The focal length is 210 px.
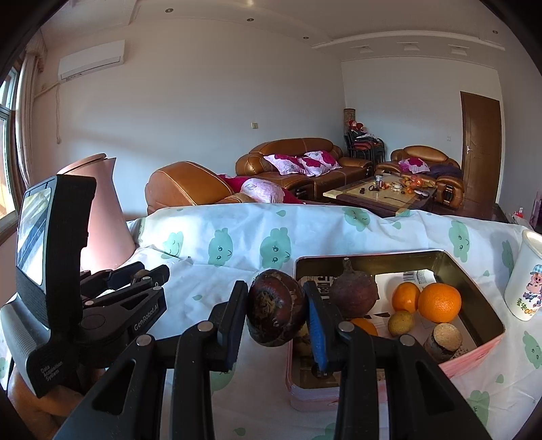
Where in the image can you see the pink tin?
[474,359]

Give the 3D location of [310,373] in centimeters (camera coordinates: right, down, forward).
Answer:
(3.1, 11.7, 14.4)

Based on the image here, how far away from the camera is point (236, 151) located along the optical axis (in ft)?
8.52

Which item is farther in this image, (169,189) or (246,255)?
(169,189)

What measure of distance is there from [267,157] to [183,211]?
231.0 cm

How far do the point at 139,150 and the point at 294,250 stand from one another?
2.31 m

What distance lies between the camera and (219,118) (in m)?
2.29

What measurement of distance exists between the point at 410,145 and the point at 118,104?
4715mm

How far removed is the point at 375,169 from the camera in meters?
3.31

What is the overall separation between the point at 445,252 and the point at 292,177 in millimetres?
2109

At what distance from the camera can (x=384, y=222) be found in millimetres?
264

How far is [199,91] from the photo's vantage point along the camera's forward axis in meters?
1.99

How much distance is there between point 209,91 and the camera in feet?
6.76

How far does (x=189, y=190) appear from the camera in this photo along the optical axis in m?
1.12

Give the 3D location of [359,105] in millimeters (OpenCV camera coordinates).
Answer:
(1865, -2775, 3622)

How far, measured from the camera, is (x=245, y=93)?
238.3 centimetres

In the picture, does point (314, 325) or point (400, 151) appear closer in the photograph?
point (314, 325)

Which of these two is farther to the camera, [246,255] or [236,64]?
[236,64]
